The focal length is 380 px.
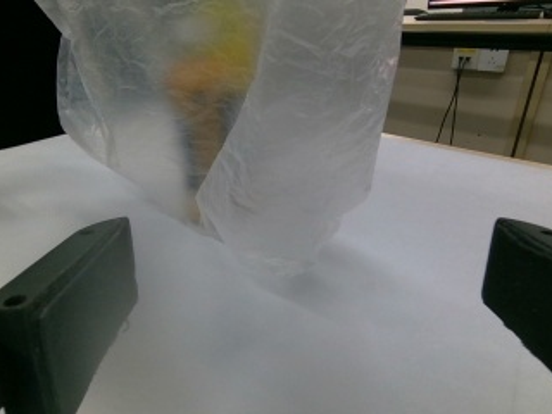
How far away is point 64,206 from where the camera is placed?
1.269ft

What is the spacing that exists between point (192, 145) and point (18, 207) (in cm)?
22.3

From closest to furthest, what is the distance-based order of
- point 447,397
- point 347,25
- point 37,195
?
point 347,25
point 447,397
point 37,195

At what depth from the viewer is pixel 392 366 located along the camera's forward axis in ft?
0.68

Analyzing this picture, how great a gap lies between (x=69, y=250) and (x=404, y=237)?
0.926 feet

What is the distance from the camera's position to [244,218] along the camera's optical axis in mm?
198

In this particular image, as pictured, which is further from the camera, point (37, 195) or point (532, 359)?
point (37, 195)

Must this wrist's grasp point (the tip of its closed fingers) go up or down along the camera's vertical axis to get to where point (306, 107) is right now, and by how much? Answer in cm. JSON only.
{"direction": "up", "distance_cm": 4.7}

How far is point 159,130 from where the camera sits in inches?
11.66

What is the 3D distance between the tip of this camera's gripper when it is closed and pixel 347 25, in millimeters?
79

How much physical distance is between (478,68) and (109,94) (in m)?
1.46

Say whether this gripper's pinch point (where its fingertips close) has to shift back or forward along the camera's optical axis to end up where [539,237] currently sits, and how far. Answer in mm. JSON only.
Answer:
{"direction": "back", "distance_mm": 30}

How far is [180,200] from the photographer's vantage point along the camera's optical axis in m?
0.34

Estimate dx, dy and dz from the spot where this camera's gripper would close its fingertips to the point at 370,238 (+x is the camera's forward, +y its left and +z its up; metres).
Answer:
(0.204, -0.071, -0.020)

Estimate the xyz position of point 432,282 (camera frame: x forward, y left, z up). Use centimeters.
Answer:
(26.7, -11.1, -5.3)

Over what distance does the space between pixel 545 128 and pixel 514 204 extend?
49.80 inches

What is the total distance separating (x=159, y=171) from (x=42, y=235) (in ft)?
0.42

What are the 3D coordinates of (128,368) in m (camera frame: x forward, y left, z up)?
(0.212, 0.084, -0.092)

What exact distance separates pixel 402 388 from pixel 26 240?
32.6 centimetres

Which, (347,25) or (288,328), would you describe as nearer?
(347,25)

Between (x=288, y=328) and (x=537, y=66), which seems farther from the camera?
(x=537, y=66)

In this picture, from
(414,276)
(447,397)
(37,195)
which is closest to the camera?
(447,397)

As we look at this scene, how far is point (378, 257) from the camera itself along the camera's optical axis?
293mm

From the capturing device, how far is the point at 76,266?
0.237 ft

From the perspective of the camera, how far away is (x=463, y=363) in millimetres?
208

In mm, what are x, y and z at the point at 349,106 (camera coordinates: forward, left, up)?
(157, -31, 42)

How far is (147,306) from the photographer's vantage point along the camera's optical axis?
0.26 m
